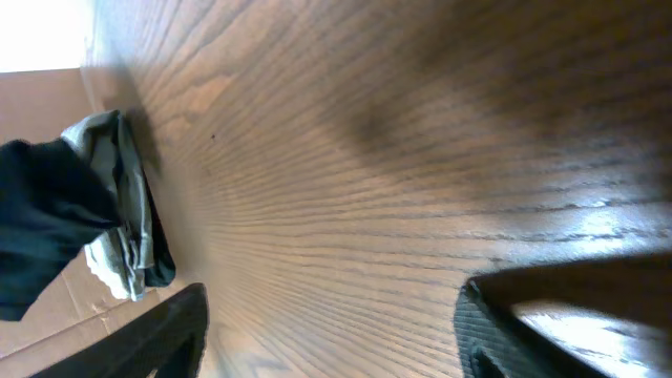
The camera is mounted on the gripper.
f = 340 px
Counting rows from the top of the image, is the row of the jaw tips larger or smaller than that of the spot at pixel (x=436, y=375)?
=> smaller
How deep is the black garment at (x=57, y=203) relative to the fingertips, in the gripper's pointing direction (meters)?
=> 0.231 metres
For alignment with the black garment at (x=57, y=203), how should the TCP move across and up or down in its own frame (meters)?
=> 0.281 metres to the left, 0.085 metres down
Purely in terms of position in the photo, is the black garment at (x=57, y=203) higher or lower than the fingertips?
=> higher
